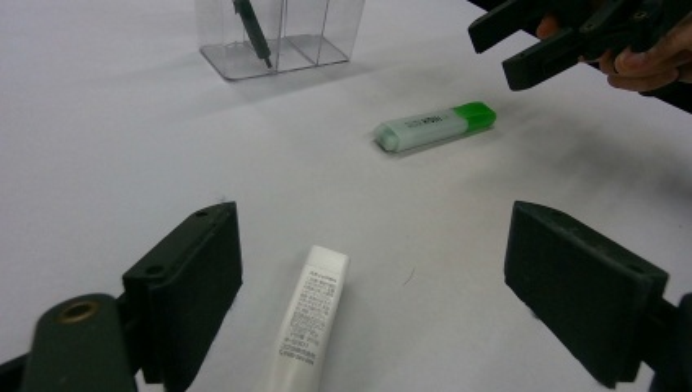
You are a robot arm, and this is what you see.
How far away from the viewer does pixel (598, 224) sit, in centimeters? I'd say 25.3 cm.
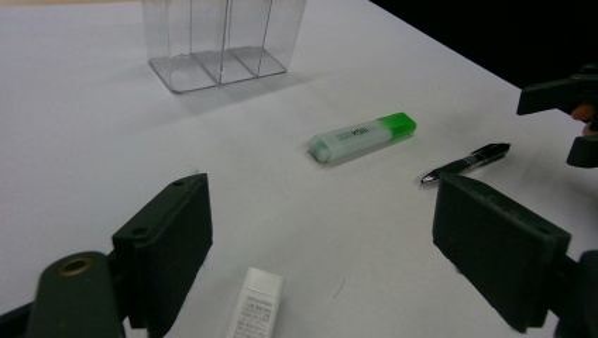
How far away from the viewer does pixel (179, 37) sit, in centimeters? I'd say 22.4 cm.
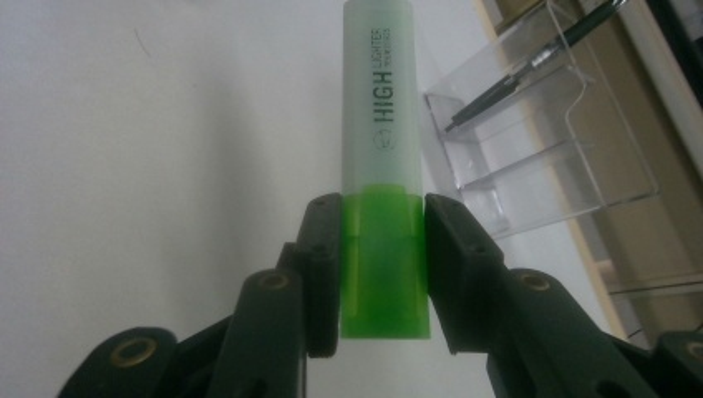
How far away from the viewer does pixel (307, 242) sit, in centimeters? I'd say 7.4 cm.
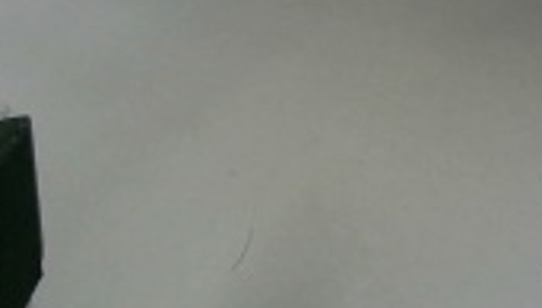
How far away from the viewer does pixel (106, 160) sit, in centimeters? I'd say 20.2 cm.
